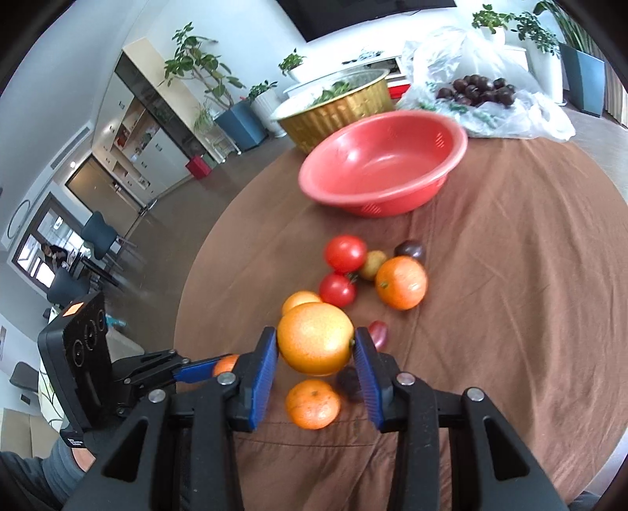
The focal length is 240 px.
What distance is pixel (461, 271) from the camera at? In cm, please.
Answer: 17.3 cm
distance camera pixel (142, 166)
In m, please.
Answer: 3.205 m
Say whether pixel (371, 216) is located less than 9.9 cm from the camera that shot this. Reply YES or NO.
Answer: NO
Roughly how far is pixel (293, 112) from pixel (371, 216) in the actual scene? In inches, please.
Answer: 14.9 in
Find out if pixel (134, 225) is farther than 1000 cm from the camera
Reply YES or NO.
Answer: NO
